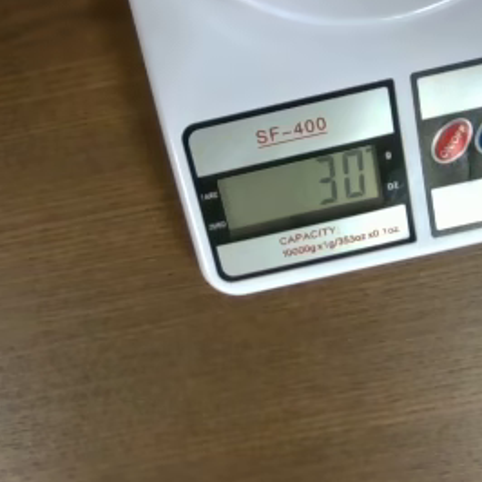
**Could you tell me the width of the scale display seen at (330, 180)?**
Best guess: 1.8 centimeters.

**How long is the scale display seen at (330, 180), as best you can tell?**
It's about 5.1 centimeters long.

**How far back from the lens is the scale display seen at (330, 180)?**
About 19.3 centimeters.

